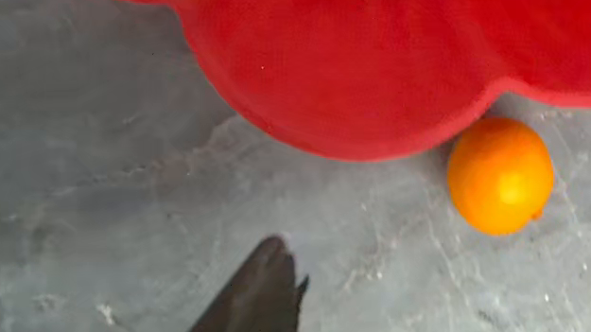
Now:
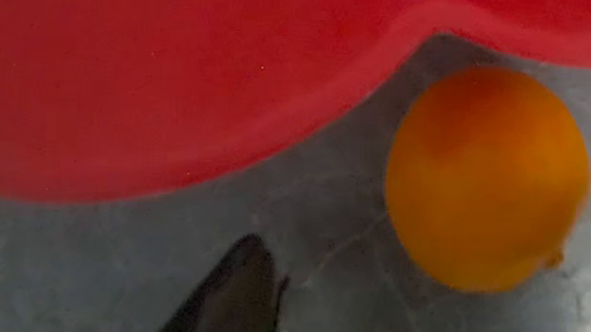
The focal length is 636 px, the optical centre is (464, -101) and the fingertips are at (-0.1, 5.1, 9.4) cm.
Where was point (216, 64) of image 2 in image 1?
[403, 103]
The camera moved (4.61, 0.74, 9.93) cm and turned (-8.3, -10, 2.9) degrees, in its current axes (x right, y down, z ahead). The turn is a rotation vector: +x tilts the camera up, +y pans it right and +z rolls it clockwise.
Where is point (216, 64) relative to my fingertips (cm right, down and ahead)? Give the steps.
In image 1: (403, 103)
Lens distortion: small
Without the rotation = (403, 103) rotated by (8.3, 10, -2.9) degrees = (522, 5)
Shift in x = 522 - 216 = 306 px
Pixels from centre = 522 - 464 = 58 px
Depth = (focal length · move right - pixels from centre · move ahead) / shift = (636 · 4.61 - 58 · 9.93) / 306 = (2931.96 - 575.94) / 306 = 2356.02 / 306 = 7.7 cm
Right of the camera = (x - centre x) · depth / focal length = (216 - 464) · 7.7 / 636 = -3.0 cm
Down from the camera = (y - centre y) · depth / focal length = (64 - (-101)) · 7.7 / 636 = 2.0 cm
From the fingertips = (right, down, depth) - fingertips = (-3.0, 2.0, 7.7) - (-0.1, 5.1, 9.4) = (-2.9, -3.1, -1.7) cm
Between the fingers? no
